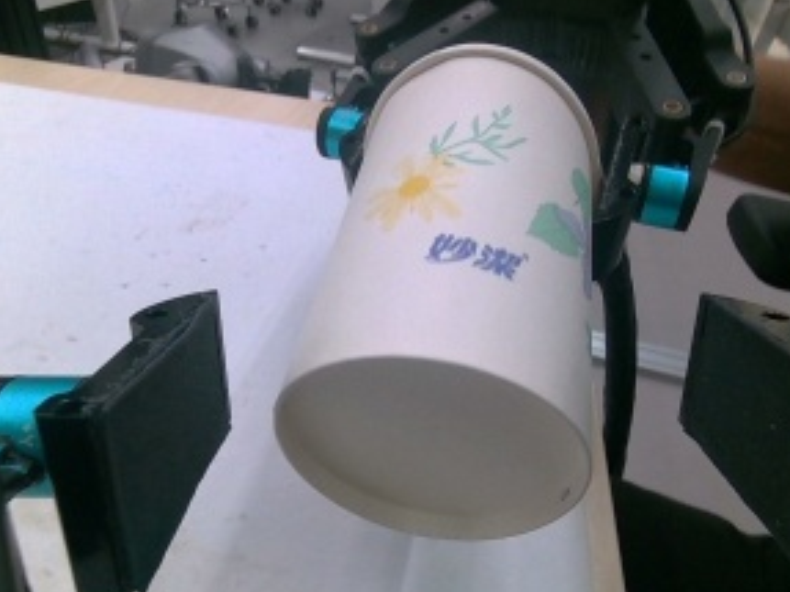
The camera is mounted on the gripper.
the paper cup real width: 2.1 inches
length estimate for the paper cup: 4.5 inches
